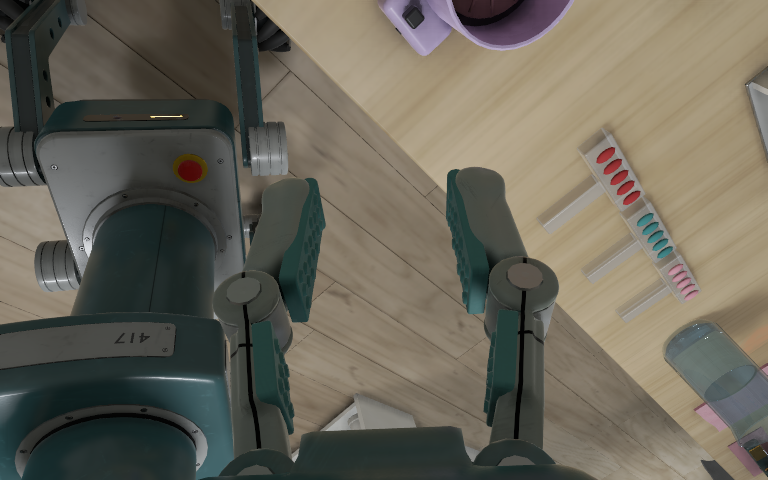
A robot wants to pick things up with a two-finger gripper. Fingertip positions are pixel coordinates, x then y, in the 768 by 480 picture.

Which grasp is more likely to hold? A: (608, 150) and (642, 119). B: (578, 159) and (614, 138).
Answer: B

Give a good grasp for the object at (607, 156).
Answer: [[580, 163], [613, 133]]

